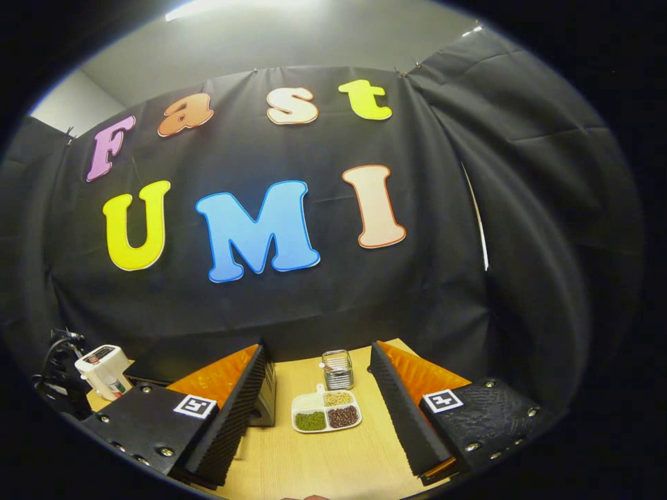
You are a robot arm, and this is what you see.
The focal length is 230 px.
Which is closer: the surface at 489,317, the surface at 194,180?
The surface at 194,180.
What's the depth of the surface at 199,218 in this frame? Roughly is fine.
Roughly 0.56 metres.
What's the z-distance of the surface at 301,379 from the camera? Roughly is fine.
Roughly 0.54 metres.
Can you tell how far the surface at 170,274 is from the camera? Roughly is fine.
Roughly 0.55 metres.
Estimate how far from the lens the surface at 244,110 is. Roughly is fine.
Roughly 0.57 metres.
What is the direct line distance between the surface at 418,187 and the surface at 244,110? Roughly is fine.
Roughly 0.67 metres.
Would the surface at 418,187 be more than 0.4 metres from the camera in this shot?
Yes.
Estimate how far the surface at 301,379 lies from the surface at 489,317 in the physical scene. Roughly is fine.
Roughly 0.73 metres.
